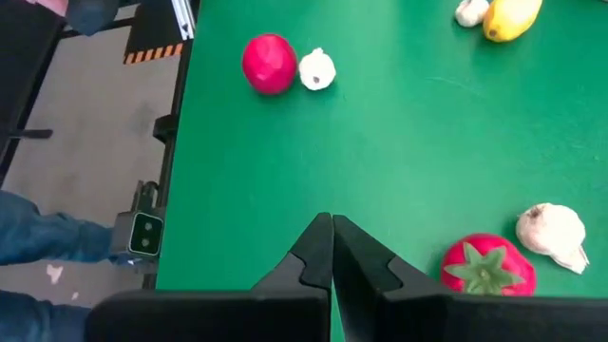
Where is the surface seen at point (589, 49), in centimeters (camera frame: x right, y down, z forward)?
(30.9, -13.4, 33.2)

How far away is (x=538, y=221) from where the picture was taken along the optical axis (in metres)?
0.251

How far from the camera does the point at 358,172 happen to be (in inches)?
13.34

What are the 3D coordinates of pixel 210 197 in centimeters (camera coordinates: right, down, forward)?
(-11.3, 2.9, 36.8)

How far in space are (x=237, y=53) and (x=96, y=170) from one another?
1450mm

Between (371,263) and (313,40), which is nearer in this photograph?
(371,263)

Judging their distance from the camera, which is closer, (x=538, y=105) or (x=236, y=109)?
(x=538, y=105)

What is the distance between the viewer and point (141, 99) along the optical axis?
1.642 metres

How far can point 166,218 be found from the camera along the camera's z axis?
14.53 inches

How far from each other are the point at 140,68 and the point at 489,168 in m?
1.904

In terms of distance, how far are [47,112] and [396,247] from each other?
220.0cm

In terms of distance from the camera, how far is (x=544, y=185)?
0.293 m

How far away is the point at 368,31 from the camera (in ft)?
1.333

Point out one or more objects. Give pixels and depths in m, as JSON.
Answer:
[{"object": "garlic bulb", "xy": [553, 233], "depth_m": 0.242}]

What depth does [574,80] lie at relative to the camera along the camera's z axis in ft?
1.061

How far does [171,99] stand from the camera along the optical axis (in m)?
1.593

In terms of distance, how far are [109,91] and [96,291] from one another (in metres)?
1.067

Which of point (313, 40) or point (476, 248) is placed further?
point (313, 40)
